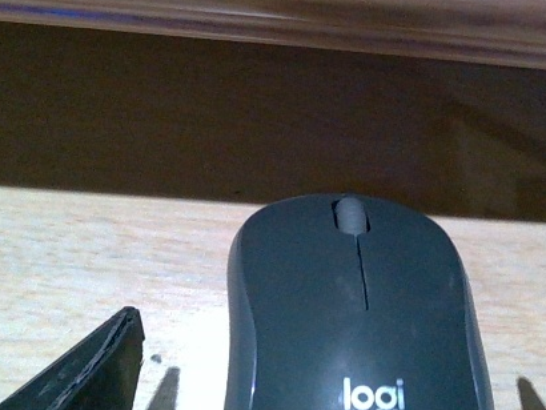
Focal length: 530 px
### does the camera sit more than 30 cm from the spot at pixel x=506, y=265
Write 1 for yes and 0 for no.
0

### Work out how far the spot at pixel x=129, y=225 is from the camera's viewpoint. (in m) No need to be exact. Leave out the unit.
0.16

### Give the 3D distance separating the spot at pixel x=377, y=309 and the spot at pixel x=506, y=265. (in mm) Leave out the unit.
68

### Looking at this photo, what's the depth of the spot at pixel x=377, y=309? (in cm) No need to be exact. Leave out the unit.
11

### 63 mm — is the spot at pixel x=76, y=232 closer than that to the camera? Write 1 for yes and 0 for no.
0

